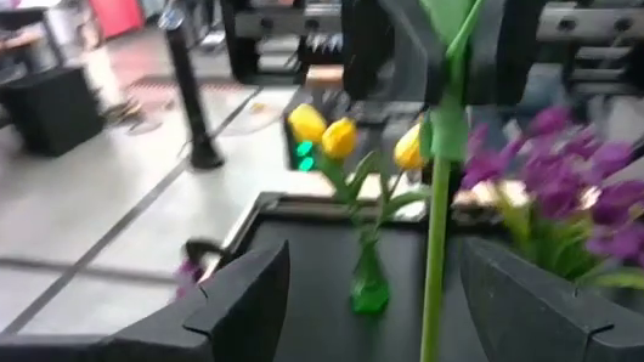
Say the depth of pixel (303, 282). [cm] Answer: Somewhere near 65.7 centimeters.
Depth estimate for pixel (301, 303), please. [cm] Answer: Its depth is about 61.9 centimeters.
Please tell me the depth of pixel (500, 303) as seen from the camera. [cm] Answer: Maybe 8.2 centimeters.
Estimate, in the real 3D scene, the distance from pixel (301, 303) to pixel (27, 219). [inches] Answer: My estimate is 98.5 inches.
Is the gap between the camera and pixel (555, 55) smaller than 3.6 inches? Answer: No.
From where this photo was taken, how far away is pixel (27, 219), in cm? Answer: Somewhere near 242.9 centimeters.
